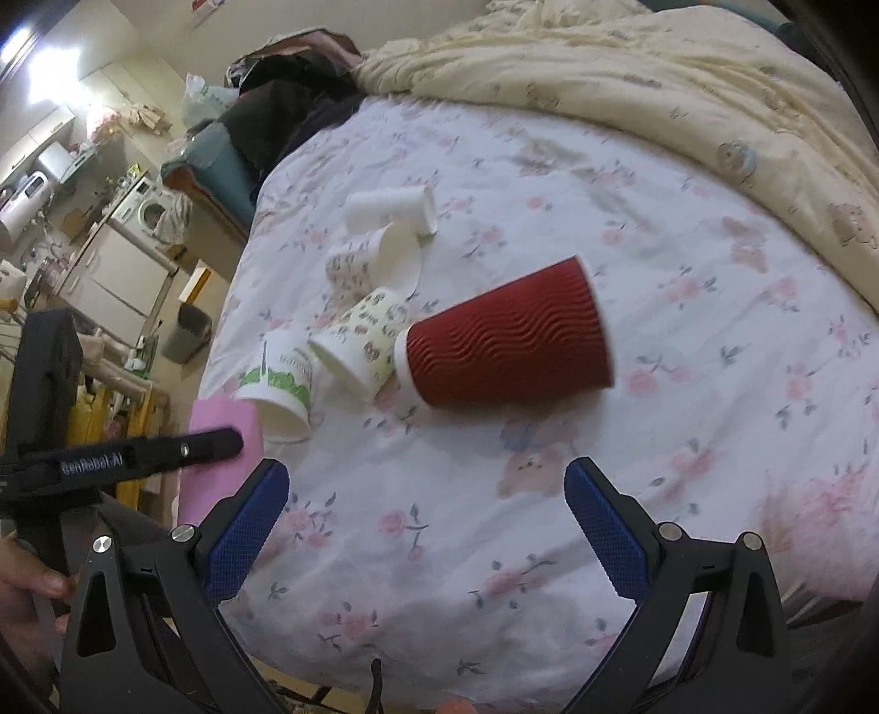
> Which way do you tap the green-print cup near 276,380, right or left in this view, to open the gap between it and the red ribbed cup near 529,340?
left
> Which direction, right or left as seen by the camera, moves the green-print cup near 276,380 horizontally farther from the red ribbed cup near 529,340?
left
